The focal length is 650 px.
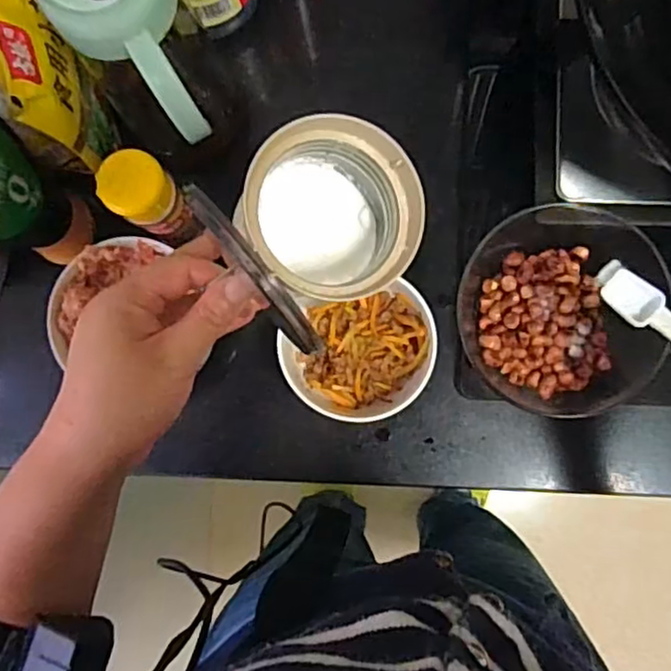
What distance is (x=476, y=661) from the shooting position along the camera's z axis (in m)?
0.25

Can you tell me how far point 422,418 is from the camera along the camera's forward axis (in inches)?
19.32

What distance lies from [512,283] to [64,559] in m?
0.32

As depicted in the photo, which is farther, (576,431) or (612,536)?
(612,536)

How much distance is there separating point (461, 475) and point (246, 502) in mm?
959

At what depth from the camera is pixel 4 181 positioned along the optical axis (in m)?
0.40

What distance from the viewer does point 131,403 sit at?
289 mm

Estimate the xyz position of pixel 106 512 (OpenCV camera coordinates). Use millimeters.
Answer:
(-108, 83, 310)

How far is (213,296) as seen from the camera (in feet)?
1.01

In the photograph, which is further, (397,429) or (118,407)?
(397,429)

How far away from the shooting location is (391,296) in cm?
47.2

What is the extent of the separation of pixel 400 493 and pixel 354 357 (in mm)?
821

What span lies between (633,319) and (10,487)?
1.040 ft

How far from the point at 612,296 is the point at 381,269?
0.424 ft

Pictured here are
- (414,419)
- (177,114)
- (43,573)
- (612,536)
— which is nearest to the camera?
(43,573)

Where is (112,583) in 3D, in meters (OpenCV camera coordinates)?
(-0.422, 0.471, 1.243)

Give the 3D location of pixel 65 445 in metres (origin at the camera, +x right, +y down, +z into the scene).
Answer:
(-0.115, 0.047, 0.283)

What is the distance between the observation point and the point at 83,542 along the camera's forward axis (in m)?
0.30

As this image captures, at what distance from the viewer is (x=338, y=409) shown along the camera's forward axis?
46.9cm

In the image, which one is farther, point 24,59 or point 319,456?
point 319,456

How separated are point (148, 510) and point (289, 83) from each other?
36.98 inches

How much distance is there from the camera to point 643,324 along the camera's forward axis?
0.34 m

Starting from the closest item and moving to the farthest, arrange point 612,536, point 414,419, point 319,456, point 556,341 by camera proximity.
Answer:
point 556,341
point 414,419
point 319,456
point 612,536
